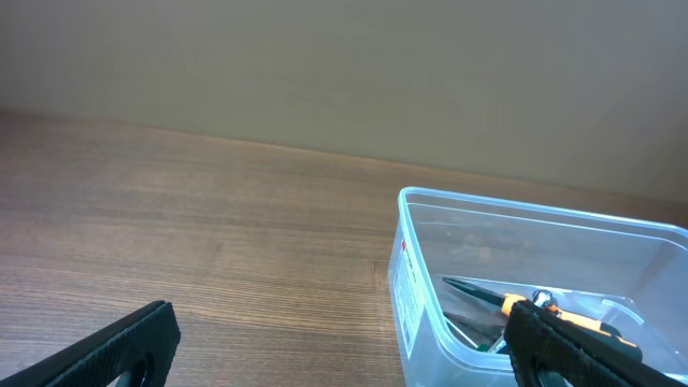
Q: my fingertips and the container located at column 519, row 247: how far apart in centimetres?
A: 32.6 centimeters away.
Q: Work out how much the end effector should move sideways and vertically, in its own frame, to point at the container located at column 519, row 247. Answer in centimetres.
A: You'd move 18.3 centimeters to the right and 13.8 centimeters down.
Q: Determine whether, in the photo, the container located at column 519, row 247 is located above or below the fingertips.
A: The container located at column 519, row 247 appears above the fingertips in the photo.
